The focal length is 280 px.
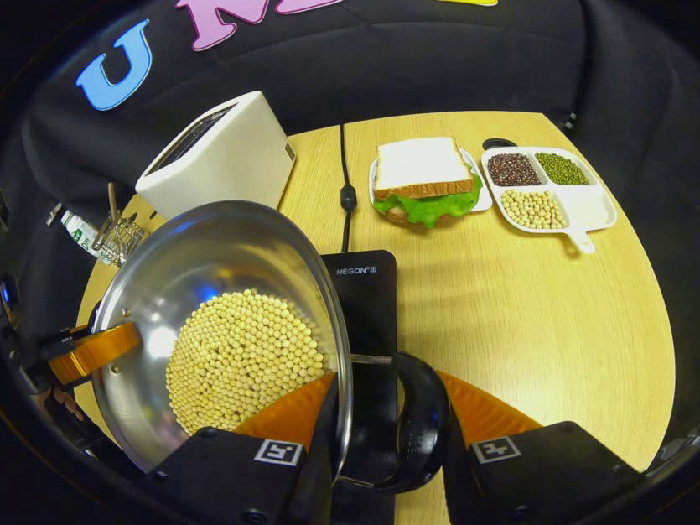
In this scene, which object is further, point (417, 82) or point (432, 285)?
point (417, 82)

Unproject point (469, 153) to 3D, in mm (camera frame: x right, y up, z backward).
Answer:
(163, 175, -326)

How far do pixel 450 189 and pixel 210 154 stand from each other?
9.59 inches

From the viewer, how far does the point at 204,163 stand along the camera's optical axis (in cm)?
22.7

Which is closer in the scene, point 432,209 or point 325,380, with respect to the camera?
point 325,380

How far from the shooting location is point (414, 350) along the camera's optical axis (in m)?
0.208

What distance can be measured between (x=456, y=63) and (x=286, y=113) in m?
0.424

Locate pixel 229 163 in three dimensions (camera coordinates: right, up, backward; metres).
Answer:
(-0.137, 0.121, -0.262)

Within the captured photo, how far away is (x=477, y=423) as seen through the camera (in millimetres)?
76

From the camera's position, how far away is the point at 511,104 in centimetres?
48.4

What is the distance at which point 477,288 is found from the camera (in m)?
0.221

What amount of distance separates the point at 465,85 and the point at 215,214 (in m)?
0.623

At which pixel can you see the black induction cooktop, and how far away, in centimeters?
[367, 294], 20.2 centimeters

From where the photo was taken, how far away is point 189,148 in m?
0.263

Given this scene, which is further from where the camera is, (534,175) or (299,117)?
(299,117)

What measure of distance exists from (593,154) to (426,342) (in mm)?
789

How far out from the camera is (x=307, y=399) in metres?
0.109

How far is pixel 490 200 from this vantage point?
254 mm
